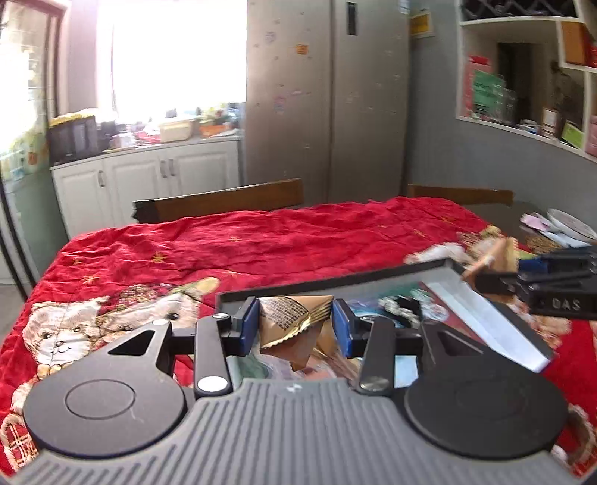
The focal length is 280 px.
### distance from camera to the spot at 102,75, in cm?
145.5

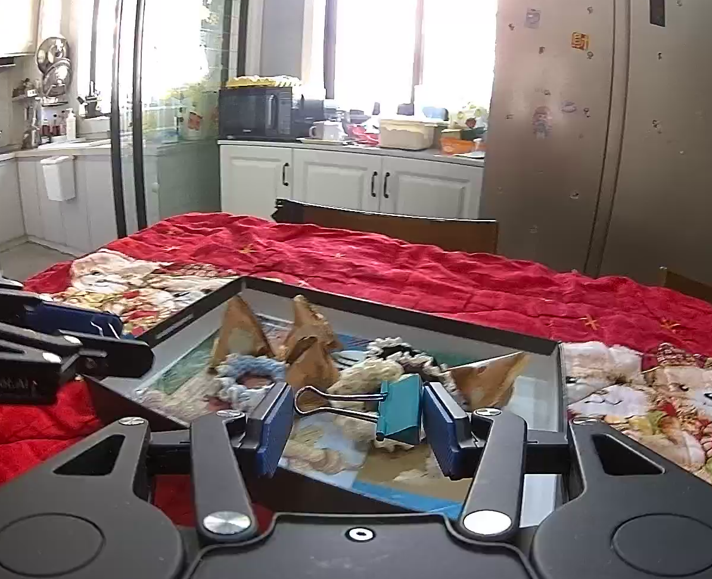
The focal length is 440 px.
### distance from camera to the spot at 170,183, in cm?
206.2

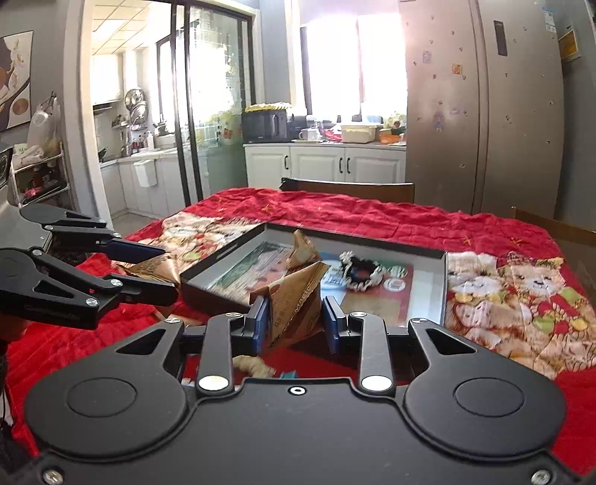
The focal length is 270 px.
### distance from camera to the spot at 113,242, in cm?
19.2

